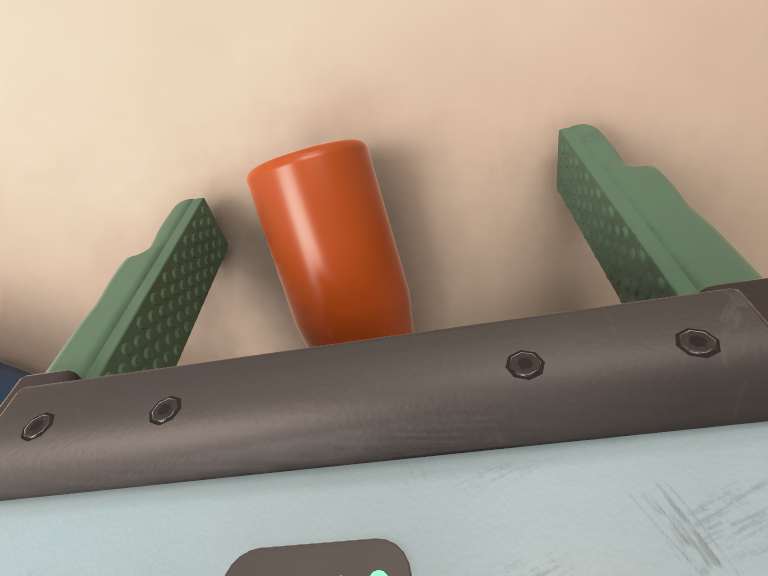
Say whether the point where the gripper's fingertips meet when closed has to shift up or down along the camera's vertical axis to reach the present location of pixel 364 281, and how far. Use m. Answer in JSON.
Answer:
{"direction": "down", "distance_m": 0.029}

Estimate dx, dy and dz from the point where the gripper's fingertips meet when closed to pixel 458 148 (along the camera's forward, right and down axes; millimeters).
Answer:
(0, 26, -14)

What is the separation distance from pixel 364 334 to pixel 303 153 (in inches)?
1.97

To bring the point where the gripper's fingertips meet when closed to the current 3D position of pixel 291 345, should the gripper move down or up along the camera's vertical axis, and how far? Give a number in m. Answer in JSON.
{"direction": "down", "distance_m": 0.051}

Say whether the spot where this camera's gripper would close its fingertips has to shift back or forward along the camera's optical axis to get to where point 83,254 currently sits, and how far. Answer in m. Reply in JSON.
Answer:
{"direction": "forward", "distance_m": 0.020}

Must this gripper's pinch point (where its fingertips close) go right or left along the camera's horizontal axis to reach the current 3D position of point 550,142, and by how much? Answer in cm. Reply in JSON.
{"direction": "right", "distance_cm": 5.4}

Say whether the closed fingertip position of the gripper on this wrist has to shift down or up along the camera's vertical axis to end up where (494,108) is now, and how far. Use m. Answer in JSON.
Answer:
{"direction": "up", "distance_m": 0.026}

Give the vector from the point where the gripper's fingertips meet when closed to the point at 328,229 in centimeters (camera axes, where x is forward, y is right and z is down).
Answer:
(-2.9, -1.3, 1.6)

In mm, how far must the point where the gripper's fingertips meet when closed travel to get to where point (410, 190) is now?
11

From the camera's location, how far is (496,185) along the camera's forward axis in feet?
0.49

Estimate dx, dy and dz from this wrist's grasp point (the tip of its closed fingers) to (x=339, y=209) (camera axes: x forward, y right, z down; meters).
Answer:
(-0.029, -0.010, 0.010)

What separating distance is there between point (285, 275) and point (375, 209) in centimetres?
3.1

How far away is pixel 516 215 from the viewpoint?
151 millimetres

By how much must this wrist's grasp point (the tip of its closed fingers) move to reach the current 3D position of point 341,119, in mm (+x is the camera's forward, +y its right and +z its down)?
(3, -12, -24)

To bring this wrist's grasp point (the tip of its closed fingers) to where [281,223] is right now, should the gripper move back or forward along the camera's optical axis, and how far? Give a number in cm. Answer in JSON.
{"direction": "back", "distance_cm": 2.7}

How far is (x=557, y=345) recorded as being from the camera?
6.1 centimetres

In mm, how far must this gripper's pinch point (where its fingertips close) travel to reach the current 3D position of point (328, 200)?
34

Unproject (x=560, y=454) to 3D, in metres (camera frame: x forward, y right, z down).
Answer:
(0.050, 0.019, 0.018)

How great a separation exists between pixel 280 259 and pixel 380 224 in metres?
0.03

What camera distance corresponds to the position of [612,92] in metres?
0.14
